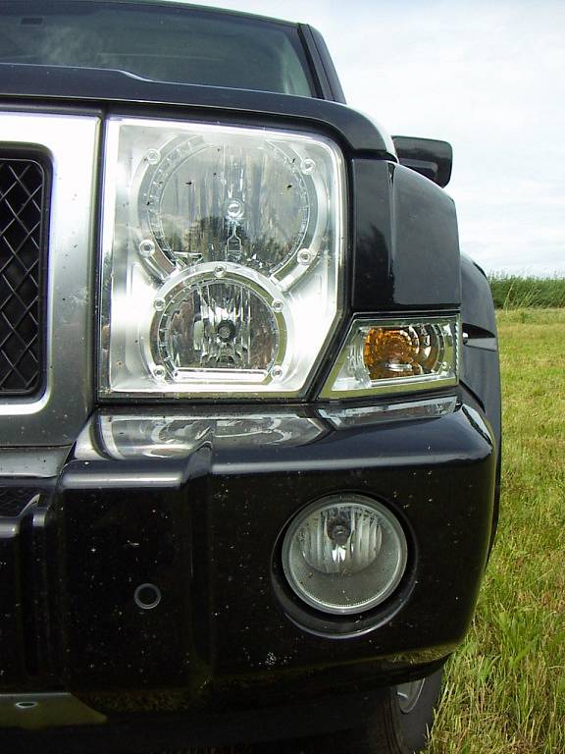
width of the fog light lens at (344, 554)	11.7 cm
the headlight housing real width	23.9 cm
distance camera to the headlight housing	107.7 cm
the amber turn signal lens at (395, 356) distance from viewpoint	111.6 cm
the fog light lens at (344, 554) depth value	101.6 cm
